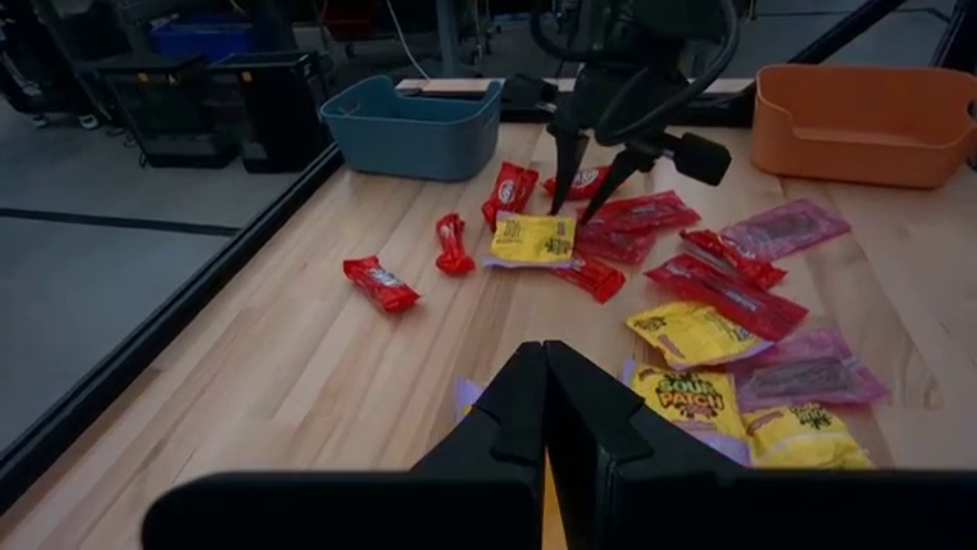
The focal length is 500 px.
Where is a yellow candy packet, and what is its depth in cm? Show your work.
Pixel: (535, 237)
Edges: (493, 239), (571, 244)
Apparent span = sqrt((571 - 493)^2 + (244 - 239)^2) = 78 px
Actual span: about 7.2 cm
Distance = focal length * actual span / apparent span = 500 * 7.2 / 78 = 46.2 cm
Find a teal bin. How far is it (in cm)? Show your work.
Pixel: (419, 138)
Edges: (328, 124), (497, 133)
Apparent span = sqrt((497 - 328)^2 + (133 - 124)^2) = 169 px
Actual span: about 19.9 cm
Distance = focal length * actual span / apparent span = 500 * 19.9 / 169 = 58.9 cm
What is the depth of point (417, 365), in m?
0.373
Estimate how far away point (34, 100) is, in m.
3.156
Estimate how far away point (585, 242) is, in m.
0.461
